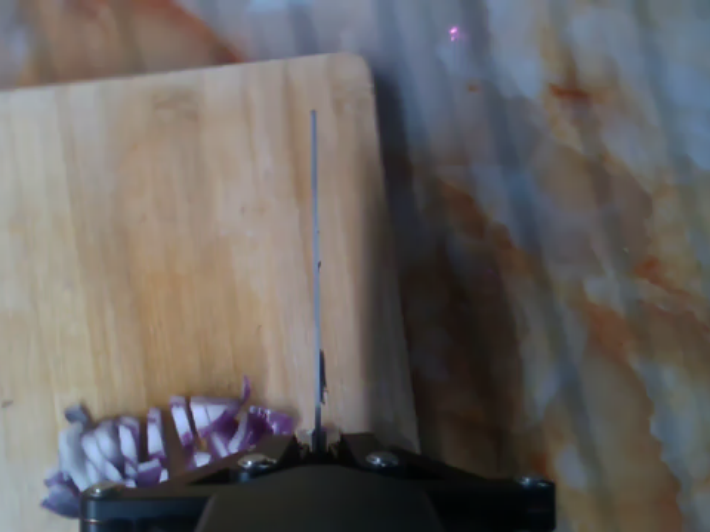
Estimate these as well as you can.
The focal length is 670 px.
In this image, the depth of the spot at pixel [138, 73] is roughly 29.4 cm.
The vector from the spot at pixel [519, 191] to the spot at pixel [138, 73] has a length of 18.6 cm.
Along the camera's viewing axis, the spot at pixel [413, 207] is 32.1 cm out.
The spot at pixel [119, 436] lies at roughly 23.7 cm from the camera.
